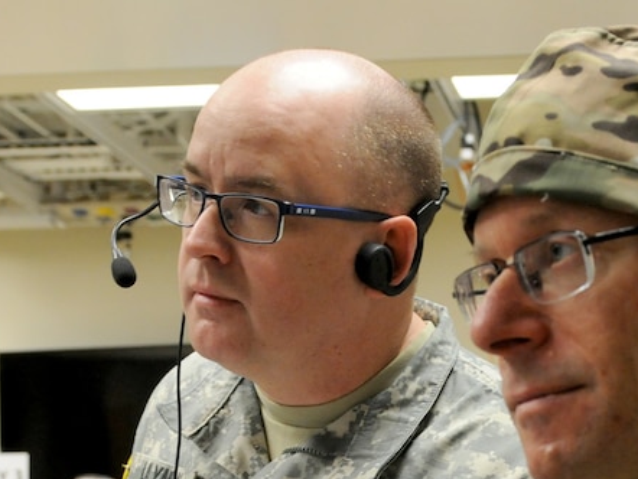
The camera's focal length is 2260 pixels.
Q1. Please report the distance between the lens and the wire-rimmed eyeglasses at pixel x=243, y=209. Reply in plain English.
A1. Around 1.73 m.

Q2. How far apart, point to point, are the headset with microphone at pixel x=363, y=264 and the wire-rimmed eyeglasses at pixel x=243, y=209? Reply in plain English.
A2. Straight line: 0.10 m.

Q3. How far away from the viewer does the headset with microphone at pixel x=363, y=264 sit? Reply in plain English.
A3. It's 1.75 m away.

